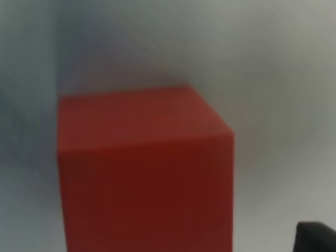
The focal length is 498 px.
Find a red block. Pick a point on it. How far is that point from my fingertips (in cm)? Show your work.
Where the fingertips would meet: at (131, 239), depth ≈ 12.4 cm
Red block: at (146, 188), depth ≈ 11.6 cm
Ahead = object depth − fingertip depth = 11.6 − 12.4 = -0.8 cm
Right of the fingertips ≈ 0.3 cm
Down from the fingertips ≈ -1.4 cm
Straight-line distance = √(ahead² + right² + down²) = √((-0.8)² + 0.3² + (-1.4)²) = 1.6 cm
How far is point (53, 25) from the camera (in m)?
0.137
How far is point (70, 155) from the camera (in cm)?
11.1
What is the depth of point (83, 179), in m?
0.113
